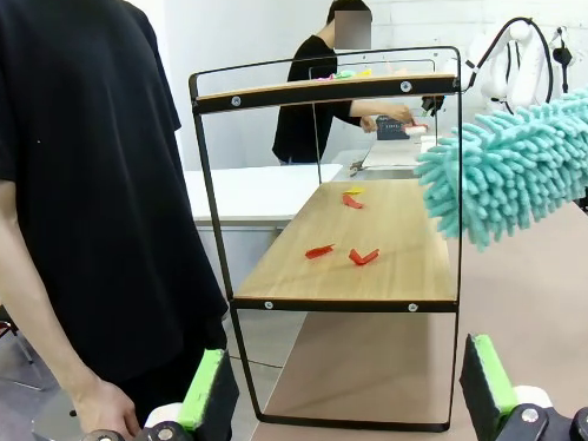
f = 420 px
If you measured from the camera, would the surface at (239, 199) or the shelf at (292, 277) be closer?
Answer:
The shelf at (292, 277)
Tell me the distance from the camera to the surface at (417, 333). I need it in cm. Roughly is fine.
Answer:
56 centimetres
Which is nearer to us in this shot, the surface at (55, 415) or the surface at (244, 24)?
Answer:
The surface at (55, 415)
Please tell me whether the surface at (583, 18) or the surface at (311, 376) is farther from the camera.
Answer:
The surface at (583, 18)
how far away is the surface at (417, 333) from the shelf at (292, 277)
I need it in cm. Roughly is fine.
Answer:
25 centimetres
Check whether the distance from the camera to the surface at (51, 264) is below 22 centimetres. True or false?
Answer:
False
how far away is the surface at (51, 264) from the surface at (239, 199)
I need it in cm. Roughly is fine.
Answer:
90 centimetres
